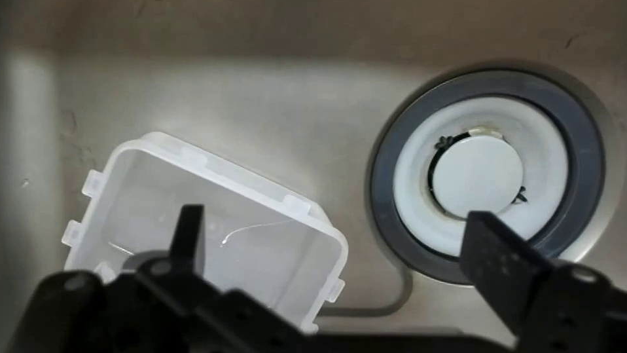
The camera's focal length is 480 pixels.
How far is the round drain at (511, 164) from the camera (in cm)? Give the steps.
True size ≈ 18.7 cm
Edges: (371, 208), (598, 138)
Size in the image = √((598 - 371)² + (208 - 138)²) = 238 px
Depth = focal length × true size / size in the image = 480 × 18.7 / 238 = 37.7 cm
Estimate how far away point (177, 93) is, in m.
0.37
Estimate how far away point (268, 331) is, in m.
0.09
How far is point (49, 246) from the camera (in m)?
0.40
